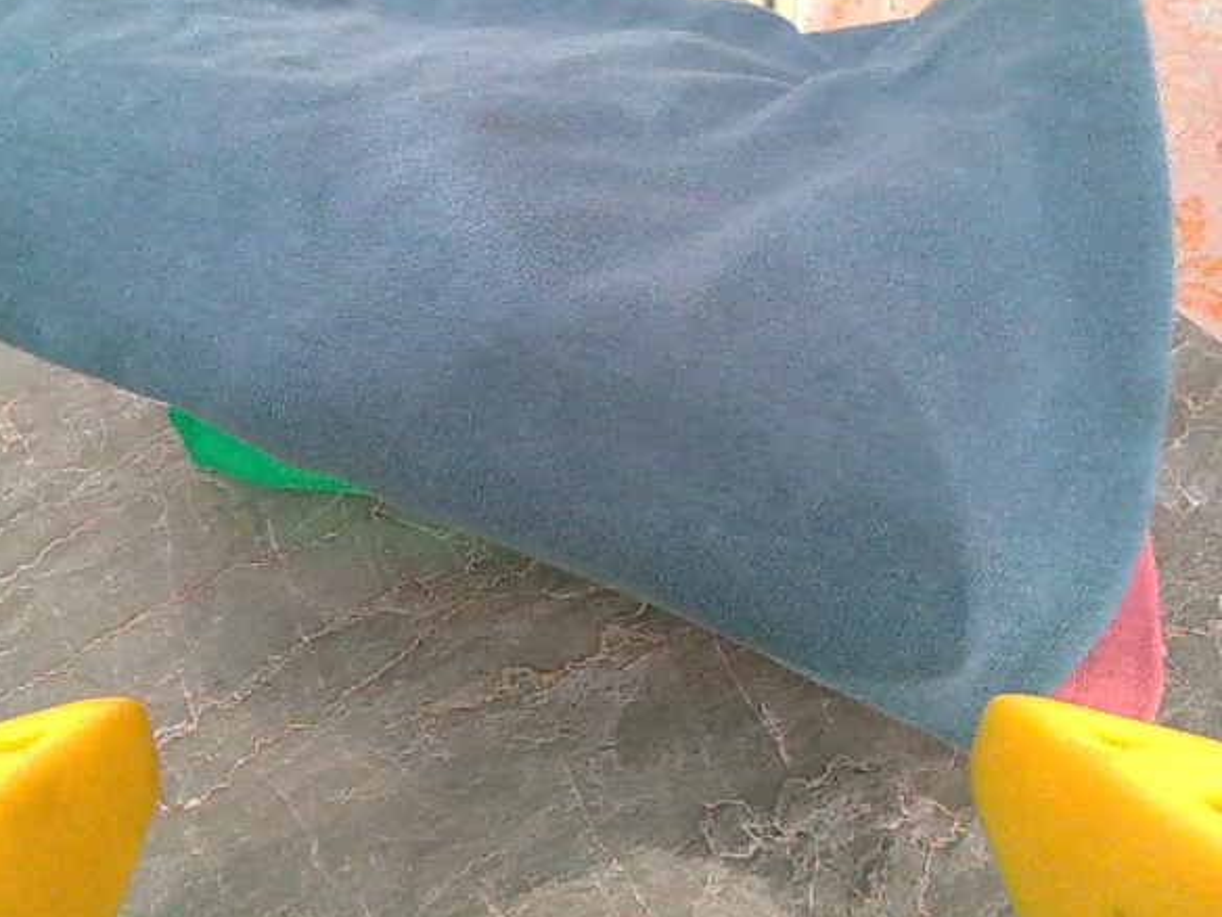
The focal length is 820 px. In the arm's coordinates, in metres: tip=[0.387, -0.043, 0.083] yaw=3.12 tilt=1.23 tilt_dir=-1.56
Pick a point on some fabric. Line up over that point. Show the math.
Fabric: pixel (768, 325)
Going straight down, the gripper lands at: (596, 902)
Offset right in the picture ≈ 0.032 m
Offset up in the picture ≈ 0.057 m
Picture right, in the arm's axes = (cos(yaw), sin(yaw)) = (cos(3.12), sin(3.12)) = (-1.000, 0.022)
Picture up, in the arm's axes = (-sin(yaw), cos(yaw)) = (-0.022, -1.000)
Move = offset right × picture right + offset up × picture up = 0.032 × (-1.000, 0.022) + 0.057 × (-0.022, -1.000) = (-0.033, -0.056) m
Target = tip + move = (0.387, -0.043) + (-0.033, -0.056) = (0.354, -0.099) m
Distance to move = √((-0.033)² + (-0.056)²) = 0.065 m
Lined up to begin with (within 0.02 m)? 0.065 ≥ 0.02, so no
